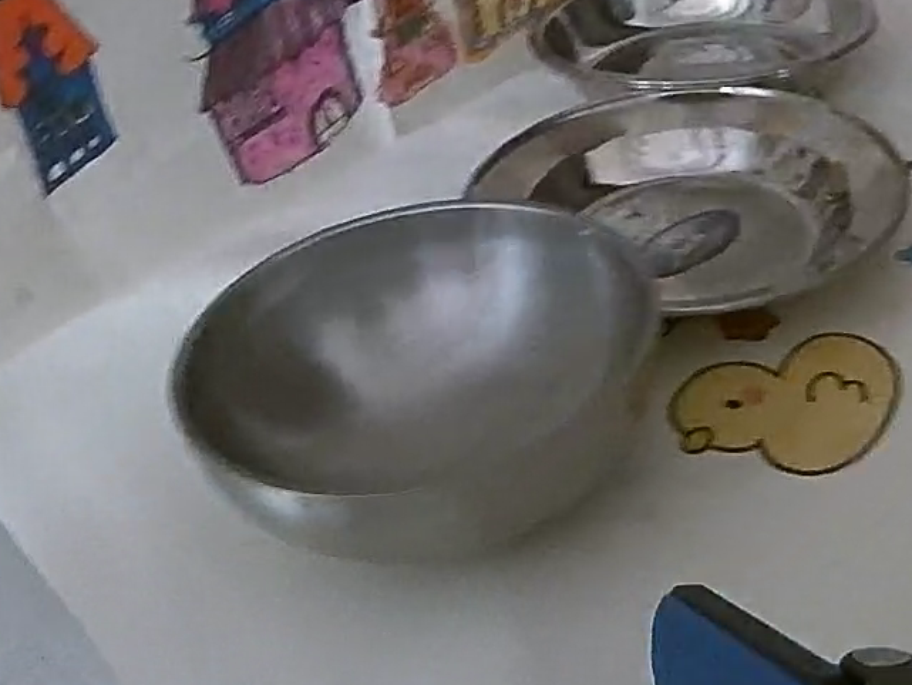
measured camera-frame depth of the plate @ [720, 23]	0.471 metres
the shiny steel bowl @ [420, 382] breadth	0.115 metres
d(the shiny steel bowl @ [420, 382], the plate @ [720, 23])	0.296 metres
